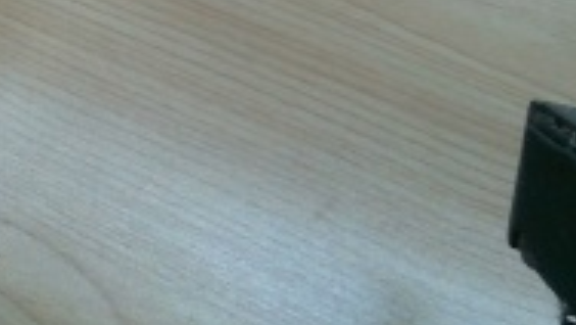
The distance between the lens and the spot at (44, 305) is 146 mm.
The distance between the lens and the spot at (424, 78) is 172 mm.
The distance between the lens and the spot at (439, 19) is 179 mm.
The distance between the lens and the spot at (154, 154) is 161 mm.
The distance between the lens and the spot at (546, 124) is 92 mm.
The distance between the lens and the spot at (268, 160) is 161 mm.
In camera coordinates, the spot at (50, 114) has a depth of 163 mm.
